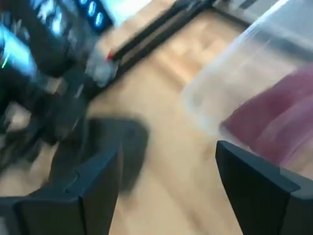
- Left of the end effector or right of it, where's the maroon hat at (x=311, y=98)?
- right
- What's the approach-axis offset to the maroon hat at (x=311, y=98) from the fingertips?
- 12.4 cm
